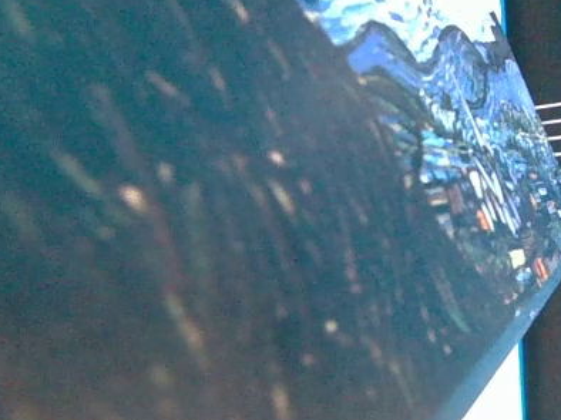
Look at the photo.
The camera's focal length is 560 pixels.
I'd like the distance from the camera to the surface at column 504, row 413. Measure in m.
around 0.483 meters
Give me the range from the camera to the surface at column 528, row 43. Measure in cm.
around 61.8 centimeters
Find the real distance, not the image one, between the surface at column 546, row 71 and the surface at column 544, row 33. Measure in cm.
around 4.4 centimeters
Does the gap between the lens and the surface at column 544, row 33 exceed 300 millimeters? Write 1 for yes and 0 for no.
1
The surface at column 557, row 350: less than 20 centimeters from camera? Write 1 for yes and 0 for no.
0
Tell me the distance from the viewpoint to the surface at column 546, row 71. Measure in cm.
around 60.5 centimeters
